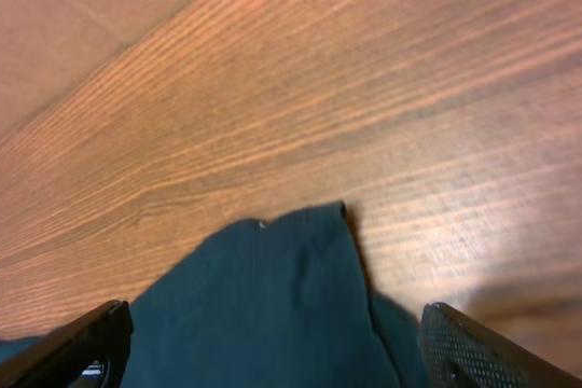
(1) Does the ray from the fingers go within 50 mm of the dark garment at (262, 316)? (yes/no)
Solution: No
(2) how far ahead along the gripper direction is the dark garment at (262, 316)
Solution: 2.9 in
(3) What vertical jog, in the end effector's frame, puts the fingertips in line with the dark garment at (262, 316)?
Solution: 2.7 in down
